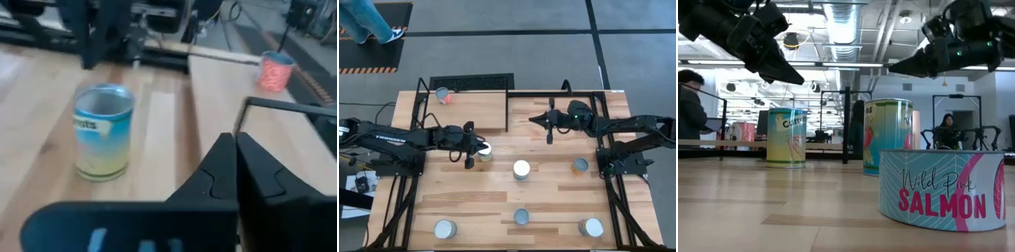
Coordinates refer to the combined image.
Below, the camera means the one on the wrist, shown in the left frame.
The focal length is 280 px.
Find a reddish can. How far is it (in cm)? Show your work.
Position in the image: (276, 71)
Opposite edges: (268, 90), (280, 53)
Size in the image = √((280 − 268)² + (90 − 53)²) = 39 px
Real size ≈ 8.1 cm
Distance from the camera = focal length × real size / size in the image = 280 × 8.1 / 39 = 58.2 cm
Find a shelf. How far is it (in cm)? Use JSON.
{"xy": [255, 114], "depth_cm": 45.9}
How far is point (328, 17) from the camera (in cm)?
416.9
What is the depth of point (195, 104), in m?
0.453
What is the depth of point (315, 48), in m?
4.099
